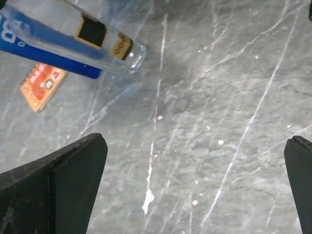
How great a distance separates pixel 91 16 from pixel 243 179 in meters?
0.299

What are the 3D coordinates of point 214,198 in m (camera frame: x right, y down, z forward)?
(0.082, 0.114, 0.434)

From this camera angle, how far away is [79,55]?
45.4 cm

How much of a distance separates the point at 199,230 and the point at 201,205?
3.4 centimetres

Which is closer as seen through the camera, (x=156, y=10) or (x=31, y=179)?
(x=31, y=179)

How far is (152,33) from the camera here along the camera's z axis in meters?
0.536

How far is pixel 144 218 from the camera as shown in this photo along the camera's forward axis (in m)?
0.496

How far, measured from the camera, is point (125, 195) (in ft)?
1.714

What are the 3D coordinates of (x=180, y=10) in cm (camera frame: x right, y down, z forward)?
(4.1, -17.5, 50.9)

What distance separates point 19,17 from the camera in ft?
1.281

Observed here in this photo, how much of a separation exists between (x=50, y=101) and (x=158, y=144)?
0.900 feet

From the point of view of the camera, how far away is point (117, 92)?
1.844 feet

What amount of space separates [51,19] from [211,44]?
0.725ft

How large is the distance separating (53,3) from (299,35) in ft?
1.036

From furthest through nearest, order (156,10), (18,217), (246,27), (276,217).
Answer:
(156,10)
(246,27)
(276,217)
(18,217)

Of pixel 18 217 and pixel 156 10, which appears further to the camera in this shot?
pixel 156 10

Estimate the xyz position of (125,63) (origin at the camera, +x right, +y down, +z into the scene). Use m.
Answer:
(-0.047, -0.085, 0.509)

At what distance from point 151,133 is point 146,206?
112mm

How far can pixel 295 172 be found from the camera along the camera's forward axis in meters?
0.125

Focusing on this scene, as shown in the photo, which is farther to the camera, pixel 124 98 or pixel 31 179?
pixel 124 98

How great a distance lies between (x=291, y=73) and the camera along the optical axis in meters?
0.392

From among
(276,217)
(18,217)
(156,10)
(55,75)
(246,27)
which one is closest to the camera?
(18,217)

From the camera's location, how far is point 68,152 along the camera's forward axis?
0.124 m
